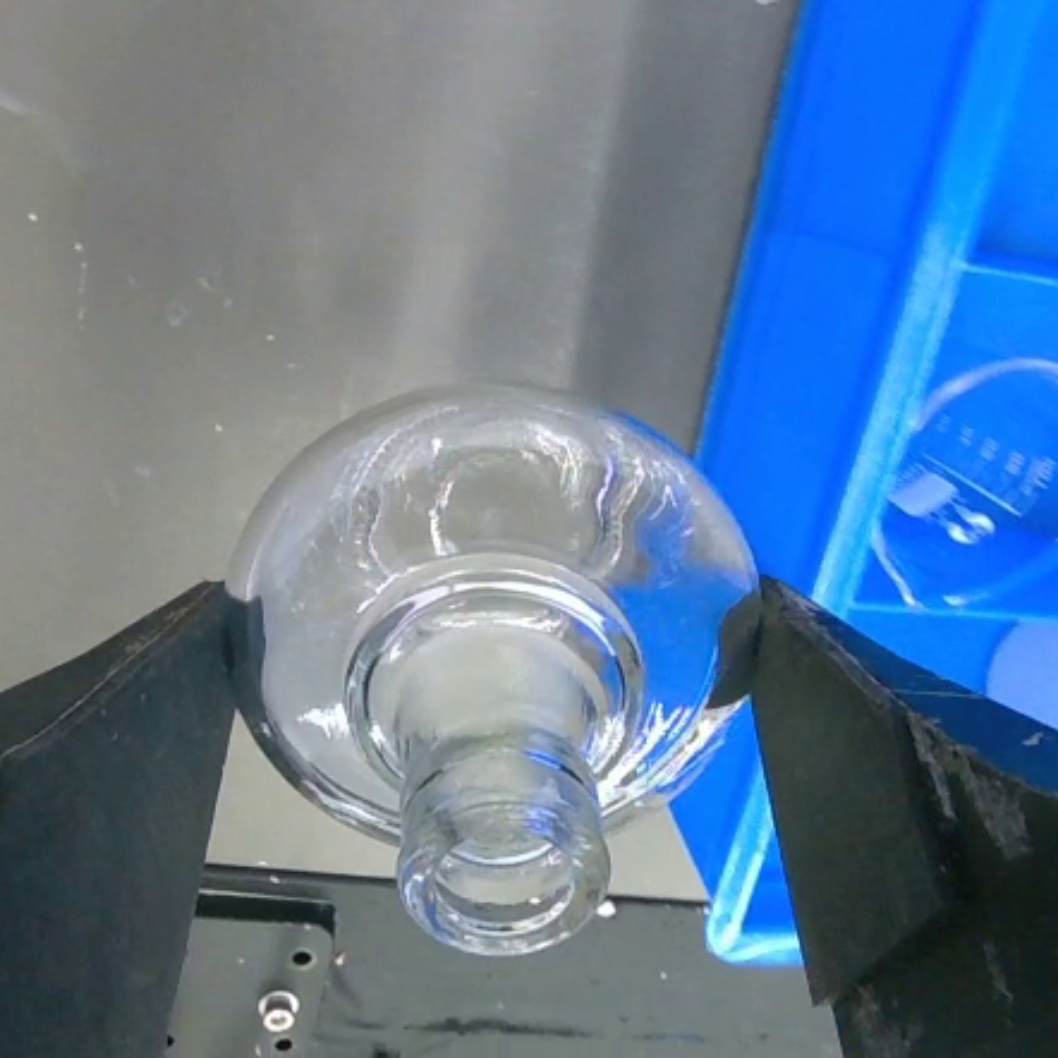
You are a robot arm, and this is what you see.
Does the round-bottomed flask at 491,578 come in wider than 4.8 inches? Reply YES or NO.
NO.
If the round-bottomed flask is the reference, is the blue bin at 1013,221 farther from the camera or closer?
Farther.
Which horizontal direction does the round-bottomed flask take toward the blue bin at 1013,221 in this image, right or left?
Right.
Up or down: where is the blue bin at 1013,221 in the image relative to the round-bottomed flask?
Up.
